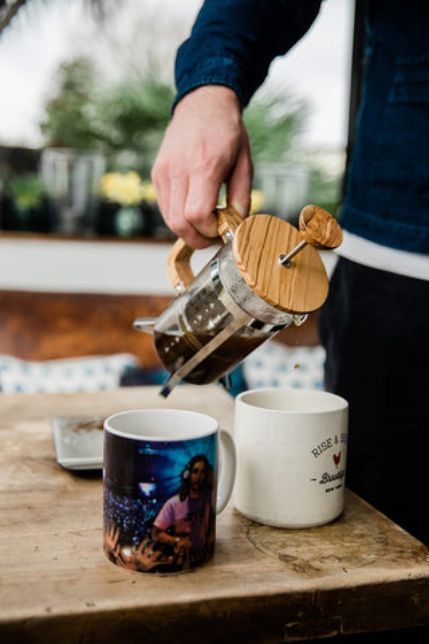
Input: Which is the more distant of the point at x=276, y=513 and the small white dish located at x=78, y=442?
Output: the small white dish located at x=78, y=442
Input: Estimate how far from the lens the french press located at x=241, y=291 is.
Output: approximately 29.5 in
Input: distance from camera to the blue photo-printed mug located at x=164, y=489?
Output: approximately 26.7 in
